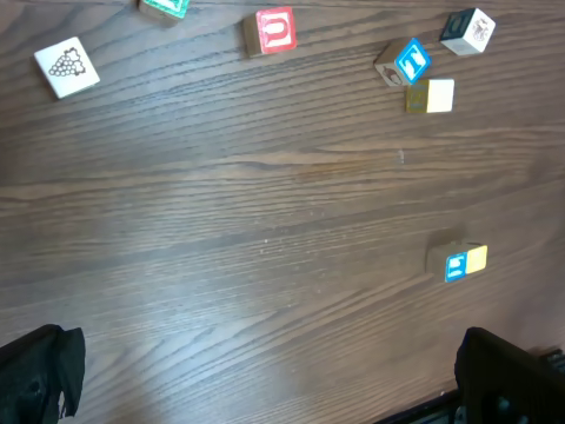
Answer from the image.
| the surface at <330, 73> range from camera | 0.354 m |
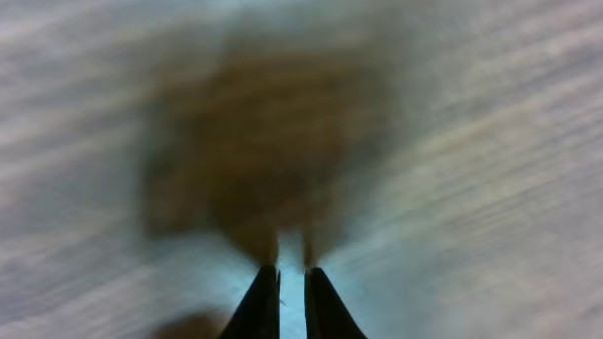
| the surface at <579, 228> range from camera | 0.109 m |
